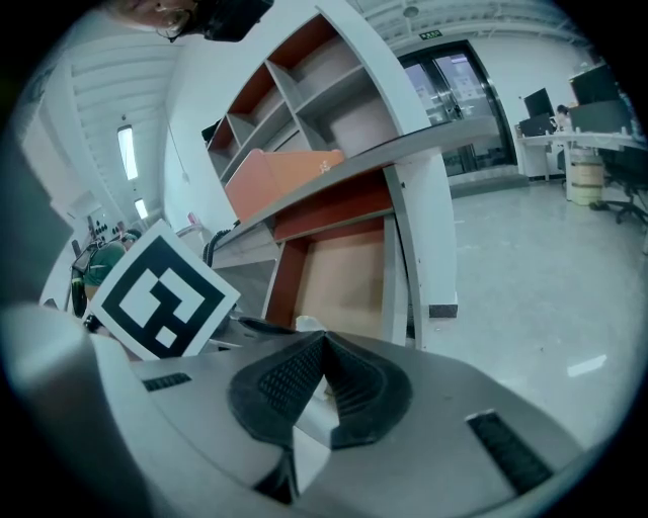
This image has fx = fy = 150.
The spot at pixel <391, 318> — depth? It's roughly 0.120 m from the lens.
Would you say the spot at pixel <243, 307> is behind the spot at pixel <207, 209>, depth-wise, from the camera's view? (yes/no) no
What is the true 3D distance from the spot at pixel <400, 248> to the spot at pixel <270, 213>? Just about 0.157 m.
How far is the spot at pixel <391, 318> from the spot at pixel <210, 230>? Around 1.936 m, point to point.
depth check: the spot at pixel <210, 230> vs the spot at pixel <290, 138>, which is farther The spot at pixel <210, 230> is deeper.
